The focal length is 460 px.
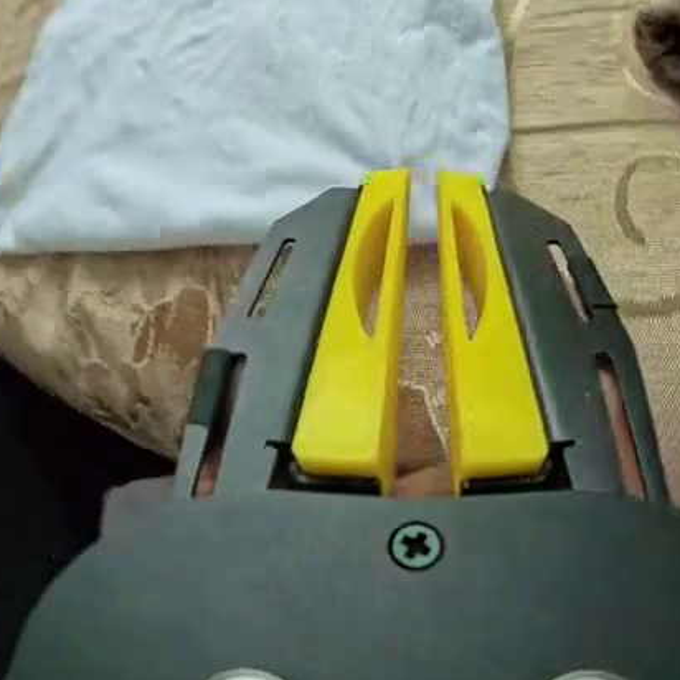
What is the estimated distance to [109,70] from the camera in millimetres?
490

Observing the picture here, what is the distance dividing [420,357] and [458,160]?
130 mm

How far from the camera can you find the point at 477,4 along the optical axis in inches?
11.06

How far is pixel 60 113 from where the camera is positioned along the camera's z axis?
20.52 inches

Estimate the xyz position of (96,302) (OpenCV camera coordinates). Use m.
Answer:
(-0.223, -0.022, 0.403)

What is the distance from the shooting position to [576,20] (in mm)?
262

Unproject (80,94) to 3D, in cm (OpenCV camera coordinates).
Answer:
(-36.0, -29.0, 50.9)

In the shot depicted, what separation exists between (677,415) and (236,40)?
1.590 ft

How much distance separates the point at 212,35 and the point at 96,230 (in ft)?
0.77

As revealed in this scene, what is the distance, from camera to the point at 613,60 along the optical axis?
0.25m

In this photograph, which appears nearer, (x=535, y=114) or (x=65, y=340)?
(x=535, y=114)

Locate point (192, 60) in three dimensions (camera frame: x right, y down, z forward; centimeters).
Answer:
(-16.9, -28.0, 41.9)

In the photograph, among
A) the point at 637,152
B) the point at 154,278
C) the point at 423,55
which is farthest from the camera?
the point at 154,278

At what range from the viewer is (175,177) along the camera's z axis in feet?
1.28

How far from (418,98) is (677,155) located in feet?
0.62

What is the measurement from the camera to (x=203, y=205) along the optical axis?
1.204 feet

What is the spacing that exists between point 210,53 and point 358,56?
0.608 ft

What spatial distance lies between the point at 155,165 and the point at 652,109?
42.6 cm

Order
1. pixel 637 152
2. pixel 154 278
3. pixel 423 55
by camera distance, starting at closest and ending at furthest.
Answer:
1. pixel 637 152
2. pixel 423 55
3. pixel 154 278

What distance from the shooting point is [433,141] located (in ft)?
0.95

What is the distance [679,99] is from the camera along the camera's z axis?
0.22 m

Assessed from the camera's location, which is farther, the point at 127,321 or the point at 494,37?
the point at 127,321
